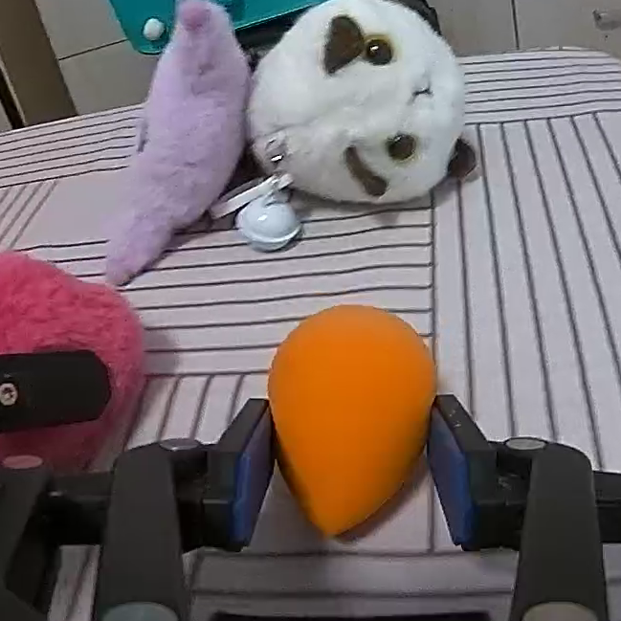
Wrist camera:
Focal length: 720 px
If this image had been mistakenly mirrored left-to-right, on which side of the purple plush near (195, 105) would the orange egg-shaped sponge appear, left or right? Left.
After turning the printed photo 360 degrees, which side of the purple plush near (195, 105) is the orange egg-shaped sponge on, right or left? Right.
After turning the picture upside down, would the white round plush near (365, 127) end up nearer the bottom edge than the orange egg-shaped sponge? Yes.
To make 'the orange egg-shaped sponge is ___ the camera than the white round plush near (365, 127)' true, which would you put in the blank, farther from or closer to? Closer to.
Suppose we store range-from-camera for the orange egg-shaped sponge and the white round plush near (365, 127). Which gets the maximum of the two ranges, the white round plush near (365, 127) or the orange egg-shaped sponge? The white round plush.
